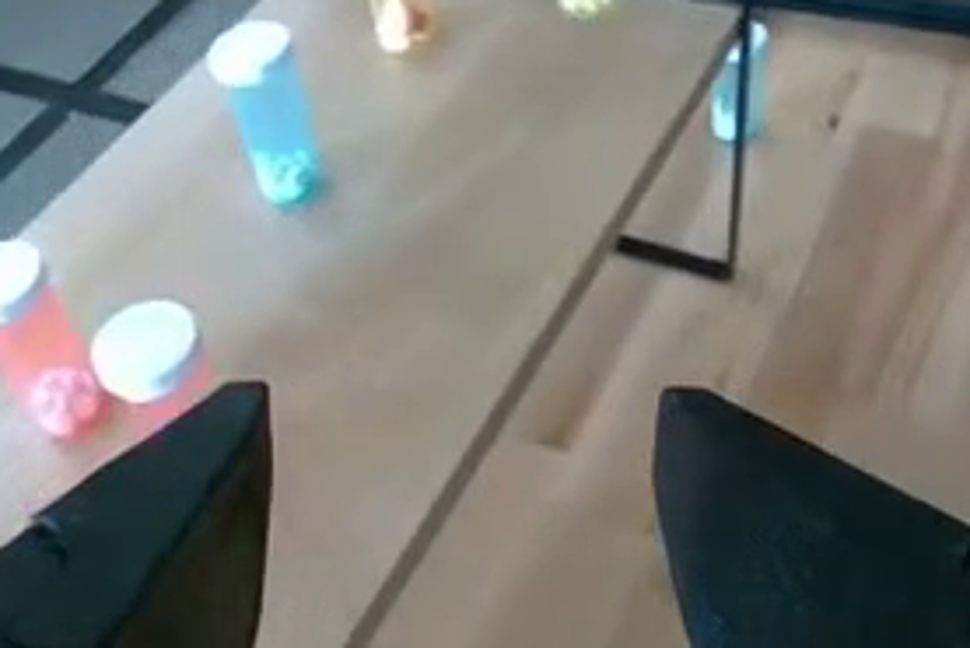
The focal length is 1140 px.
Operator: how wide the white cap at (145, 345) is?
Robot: 1.1 inches
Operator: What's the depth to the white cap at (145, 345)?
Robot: 10.9 inches
